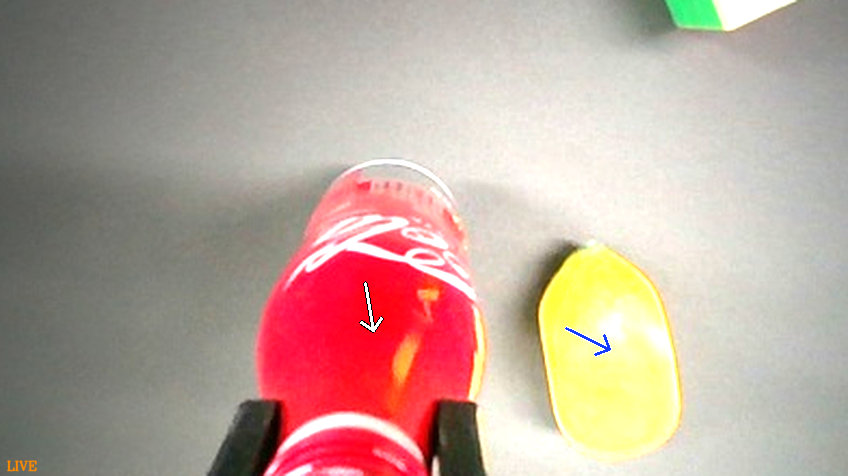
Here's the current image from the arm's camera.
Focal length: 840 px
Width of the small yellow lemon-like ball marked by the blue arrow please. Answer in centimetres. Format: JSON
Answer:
{"answer_cm": 4.7}
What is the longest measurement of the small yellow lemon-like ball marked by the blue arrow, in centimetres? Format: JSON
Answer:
{"answer_cm": 8.1}
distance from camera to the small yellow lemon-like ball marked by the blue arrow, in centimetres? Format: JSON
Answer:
{"answer_cm": 30.7}
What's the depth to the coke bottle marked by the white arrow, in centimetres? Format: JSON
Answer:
{"answer_cm": 16.4}
